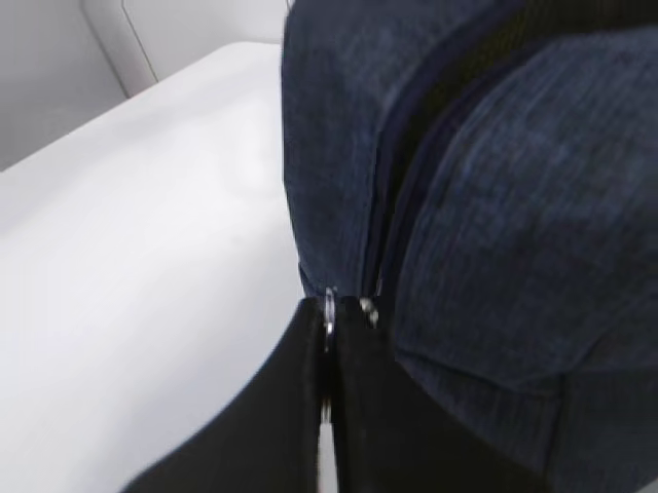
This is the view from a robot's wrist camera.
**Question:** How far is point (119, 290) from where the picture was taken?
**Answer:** 369 millimeters.

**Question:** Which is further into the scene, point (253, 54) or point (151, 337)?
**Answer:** Point (253, 54).

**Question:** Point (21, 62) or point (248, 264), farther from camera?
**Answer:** Point (21, 62).

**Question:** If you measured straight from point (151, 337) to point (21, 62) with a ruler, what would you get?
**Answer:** 658 millimeters.

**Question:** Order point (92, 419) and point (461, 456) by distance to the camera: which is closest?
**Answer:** Point (461, 456).

